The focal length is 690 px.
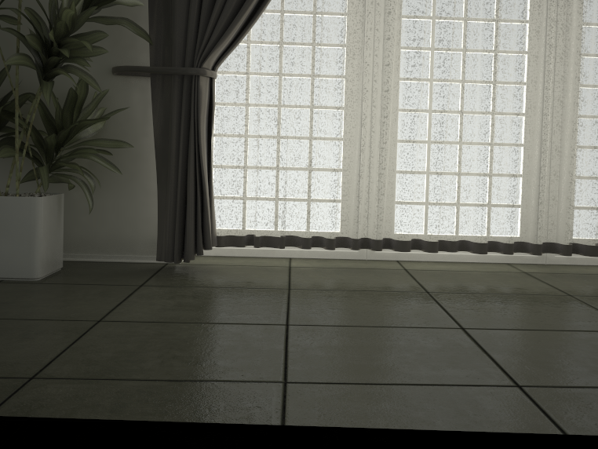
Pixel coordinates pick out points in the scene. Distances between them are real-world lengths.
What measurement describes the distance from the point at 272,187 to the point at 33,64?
1.24 meters

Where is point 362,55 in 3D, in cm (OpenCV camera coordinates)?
(32, -85, 342)

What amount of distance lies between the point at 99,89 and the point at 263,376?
5.75ft

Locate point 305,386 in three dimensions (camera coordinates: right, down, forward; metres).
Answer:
(0.02, 0.39, 1.71)

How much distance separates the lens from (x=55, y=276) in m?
3.08

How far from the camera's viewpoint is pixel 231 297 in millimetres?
2727

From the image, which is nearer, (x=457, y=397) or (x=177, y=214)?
(x=457, y=397)

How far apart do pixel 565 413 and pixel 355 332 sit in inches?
31.4

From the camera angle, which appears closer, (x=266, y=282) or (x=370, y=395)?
(x=370, y=395)

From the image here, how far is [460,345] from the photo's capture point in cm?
211

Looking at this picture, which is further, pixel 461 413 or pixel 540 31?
pixel 540 31

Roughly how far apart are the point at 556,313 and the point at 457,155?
1111mm

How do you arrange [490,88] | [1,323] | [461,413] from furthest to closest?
[490,88] > [1,323] > [461,413]

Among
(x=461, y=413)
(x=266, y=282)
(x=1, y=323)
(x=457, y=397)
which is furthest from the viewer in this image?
(x=266, y=282)

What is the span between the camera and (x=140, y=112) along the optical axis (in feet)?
11.4

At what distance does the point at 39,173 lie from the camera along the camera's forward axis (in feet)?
9.80

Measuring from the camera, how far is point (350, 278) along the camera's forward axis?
127 inches

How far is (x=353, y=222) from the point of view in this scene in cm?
347

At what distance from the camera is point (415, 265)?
3657 mm

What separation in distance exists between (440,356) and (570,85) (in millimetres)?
2041

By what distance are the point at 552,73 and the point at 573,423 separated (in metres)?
2.38

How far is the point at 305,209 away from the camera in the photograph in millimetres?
3435

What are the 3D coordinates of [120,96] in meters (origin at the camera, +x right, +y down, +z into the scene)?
(-0.89, -0.64, 3.47)
